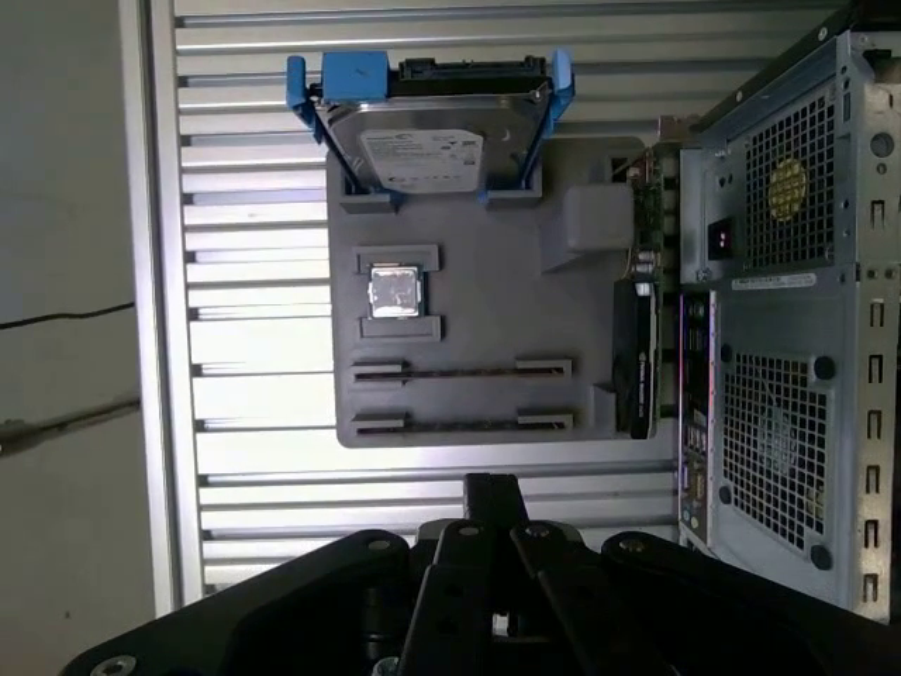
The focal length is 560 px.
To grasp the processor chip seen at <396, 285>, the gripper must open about 34 mm.
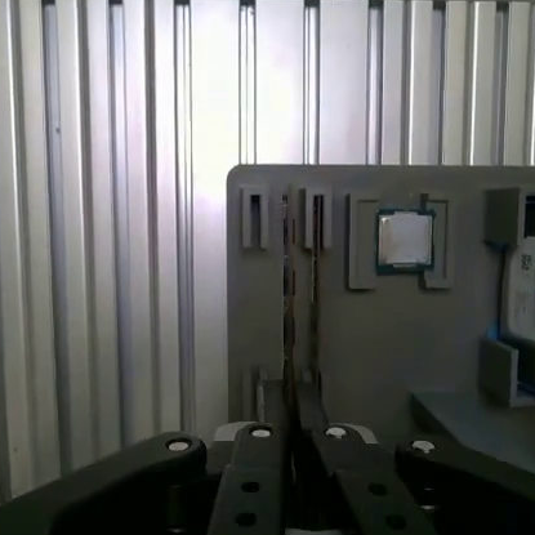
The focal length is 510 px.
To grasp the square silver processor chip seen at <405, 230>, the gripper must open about 33 mm.
